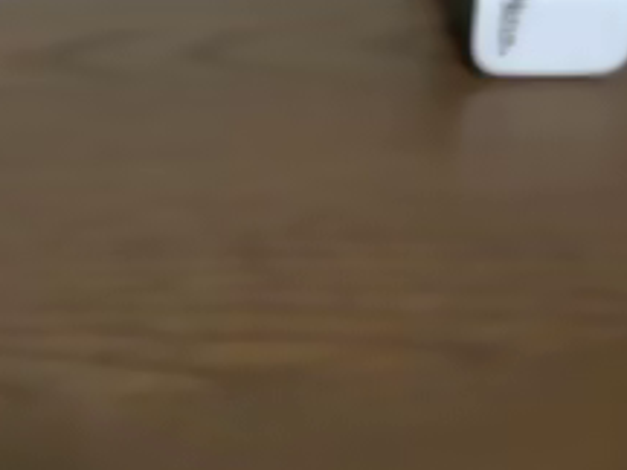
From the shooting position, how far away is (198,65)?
0.498m

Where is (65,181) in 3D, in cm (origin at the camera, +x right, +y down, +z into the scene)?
(-10.9, -2.4, 40.5)

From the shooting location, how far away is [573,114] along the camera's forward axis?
1.581ft

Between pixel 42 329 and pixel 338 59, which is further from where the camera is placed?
pixel 338 59

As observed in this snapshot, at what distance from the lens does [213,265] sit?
0.369m

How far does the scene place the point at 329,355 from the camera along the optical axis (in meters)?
0.337

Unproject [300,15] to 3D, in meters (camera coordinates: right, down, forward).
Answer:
(-0.009, -0.129, 0.552)

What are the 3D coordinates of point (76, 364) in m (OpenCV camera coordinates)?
(-0.082, 0.045, 0.323)

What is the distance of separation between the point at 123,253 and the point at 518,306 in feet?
0.502

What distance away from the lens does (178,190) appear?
0.408 meters

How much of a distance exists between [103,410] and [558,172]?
239 millimetres

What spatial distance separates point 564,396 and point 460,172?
0.134 metres

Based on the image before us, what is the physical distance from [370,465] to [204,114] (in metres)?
0.216

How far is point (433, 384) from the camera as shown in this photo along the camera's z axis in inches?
13.00

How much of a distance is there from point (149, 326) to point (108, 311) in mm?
17

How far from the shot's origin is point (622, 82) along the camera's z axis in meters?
0.513

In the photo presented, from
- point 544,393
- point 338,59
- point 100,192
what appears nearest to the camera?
point 544,393

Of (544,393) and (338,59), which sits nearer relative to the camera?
(544,393)

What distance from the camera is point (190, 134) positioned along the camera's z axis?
443 mm

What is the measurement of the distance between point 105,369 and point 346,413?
0.083 meters

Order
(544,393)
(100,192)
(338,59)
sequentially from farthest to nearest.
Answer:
(338,59) > (100,192) > (544,393)

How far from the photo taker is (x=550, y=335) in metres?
0.353

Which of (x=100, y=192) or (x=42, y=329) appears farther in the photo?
(x=100, y=192)
